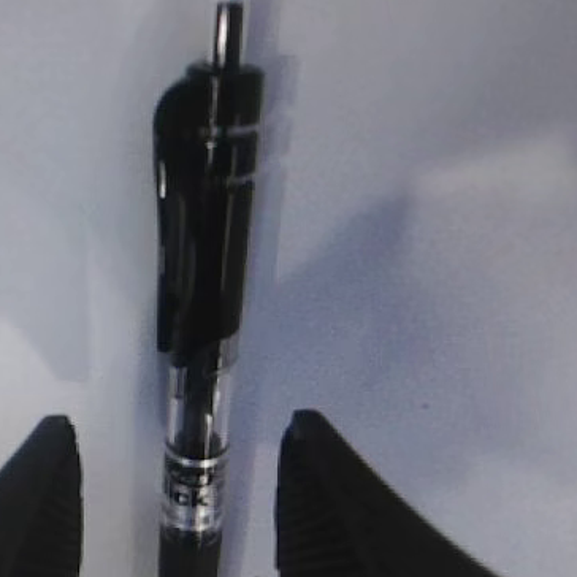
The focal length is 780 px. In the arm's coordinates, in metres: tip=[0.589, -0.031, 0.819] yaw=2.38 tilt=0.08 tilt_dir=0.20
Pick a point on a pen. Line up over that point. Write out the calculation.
Pen: pixel (203, 287)
Where the gripper would land: (177, 389)
Gap right in the picture ≈ 0.004 m
Gap up in the picture ≈ 0.019 m
Picture right, in the arm's axes = (cos(yaw), sin(yaw)) = (cos(2.38), sin(2.38)) = (-0.724, 0.690)
Picture up, in the arm's axes = (-sin(yaw), cos(yaw)) = (-0.690, -0.724)
Move = gap right × picture right + gap up × picture up = 0.004 × (-0.724, 0.690) + 0.019 × (-0.690, -0.724) = (-0.016, -0.011) m
Goal = tip + move = (0.589, -0.031) + (-0.016, -0.011) = (0.573, -0.042) m
Length of the move = √((-0.016)² + (-0.011)²) = 0.019 m
Already lined up (within 0.02 m)? 0.019 < 0.02, so yes
